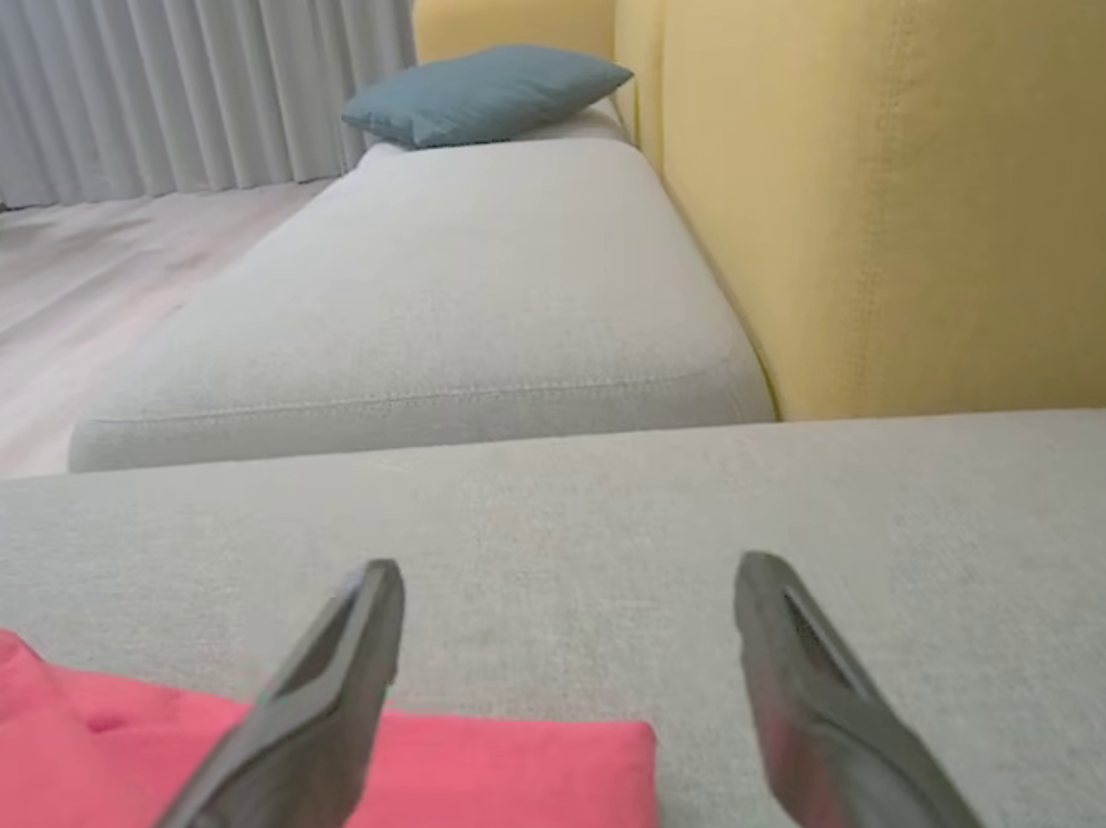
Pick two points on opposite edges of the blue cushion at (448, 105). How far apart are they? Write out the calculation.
Physical size ~ 54.7 cm
Endpoints: (358, 128), (615, 64)
Apparent size = sqrt((615 - 358)**2 + (128 - 64)**2) = 265 px
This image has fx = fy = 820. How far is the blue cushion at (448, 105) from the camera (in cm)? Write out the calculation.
Depth = focal length * physical size / apparent size = 820 * 54.7 / 265 = 169.3 cm
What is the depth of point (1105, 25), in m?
0.424
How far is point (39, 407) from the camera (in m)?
1.567
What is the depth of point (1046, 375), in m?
0.528
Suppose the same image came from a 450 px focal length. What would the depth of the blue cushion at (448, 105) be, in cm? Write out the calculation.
Depth = focal length * physical size / apparent size = 450 * 54.7 / 265 = 92.9 cm
